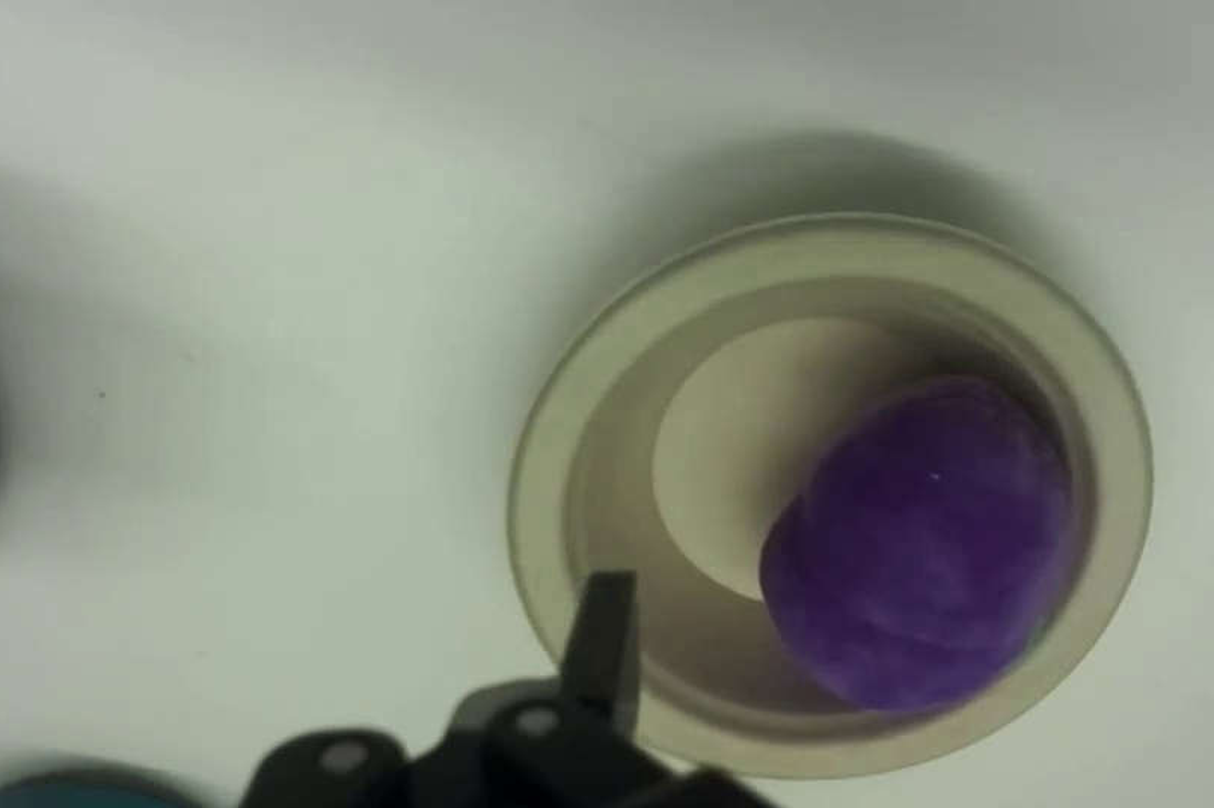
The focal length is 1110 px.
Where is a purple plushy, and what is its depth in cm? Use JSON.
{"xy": [920, 540], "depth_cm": 24.9}
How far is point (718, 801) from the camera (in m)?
0.095
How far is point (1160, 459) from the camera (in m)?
0.306
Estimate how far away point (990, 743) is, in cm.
34.9
